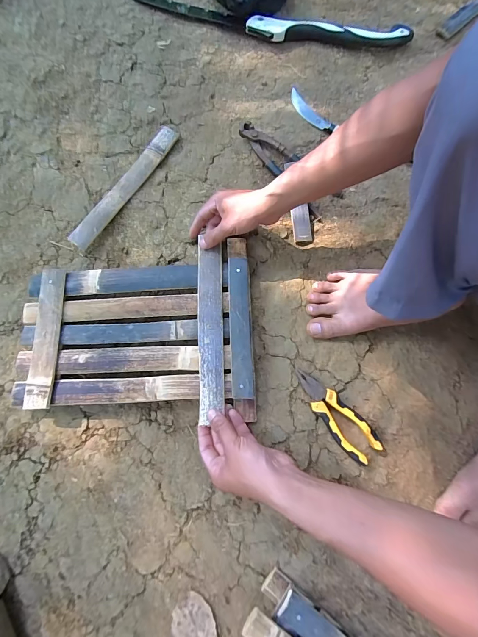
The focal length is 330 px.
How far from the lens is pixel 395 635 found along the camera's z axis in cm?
50.4

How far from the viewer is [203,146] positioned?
574mm

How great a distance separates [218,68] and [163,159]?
0.757ft

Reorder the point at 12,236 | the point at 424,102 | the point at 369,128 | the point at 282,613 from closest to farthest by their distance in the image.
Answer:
the point at 424,102
the point at 369,128
the point at 282,613
the point at 12,236

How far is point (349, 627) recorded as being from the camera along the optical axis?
495 mm

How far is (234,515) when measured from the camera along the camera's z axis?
1.649 feet

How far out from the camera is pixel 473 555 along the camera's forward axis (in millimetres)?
298

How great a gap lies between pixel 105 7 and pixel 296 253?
66.9cm

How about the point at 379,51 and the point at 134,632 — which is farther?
the point at 379,51

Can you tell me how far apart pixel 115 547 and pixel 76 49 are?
2.911ft

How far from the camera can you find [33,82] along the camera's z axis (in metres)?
0.574

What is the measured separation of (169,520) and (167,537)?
22 mm

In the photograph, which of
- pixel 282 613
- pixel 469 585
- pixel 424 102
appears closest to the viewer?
pixel 469 585

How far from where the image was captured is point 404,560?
1.027 feet

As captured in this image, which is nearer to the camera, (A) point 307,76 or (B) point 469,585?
(B) point 469,585

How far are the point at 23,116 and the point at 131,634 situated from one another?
33.65 inches

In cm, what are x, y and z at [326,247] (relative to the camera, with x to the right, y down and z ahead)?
(15.0, -13.1, 55.7)

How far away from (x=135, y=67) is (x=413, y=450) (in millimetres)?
837

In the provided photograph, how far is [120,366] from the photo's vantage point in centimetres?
48.8

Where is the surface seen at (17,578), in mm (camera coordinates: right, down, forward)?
(-314, 357, 494)

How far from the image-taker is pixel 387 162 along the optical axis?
387 mm

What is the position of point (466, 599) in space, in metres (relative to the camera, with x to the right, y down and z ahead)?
(0.170, 0.206, 0.280)

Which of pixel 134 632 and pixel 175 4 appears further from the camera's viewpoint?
pixel 175 4
